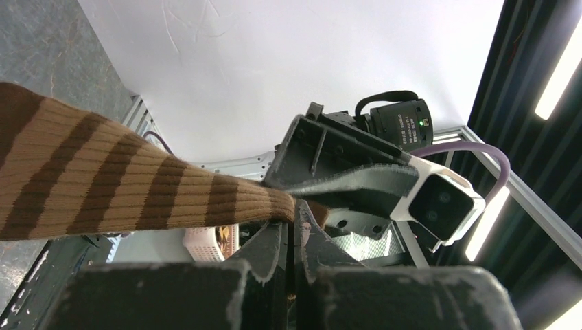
Looking at point (x=117, y=100) and point (x=525, y=243), what sits nearer the lens is point (x=117, y=100).
From the viewpoint of this photo, point (x=498, y=250) is 2.67 m away.
The vector from point (x=231, y=96) to point (x=345, y=19) has a length of 0.34 m.
Of point (x=538, y=281) and point (x=345, y=19), nearest the camera position is point (x=345, y=19).
The vector from point (x=130, y=113) to point (x=498, y=250) has a length of 3.12 m.
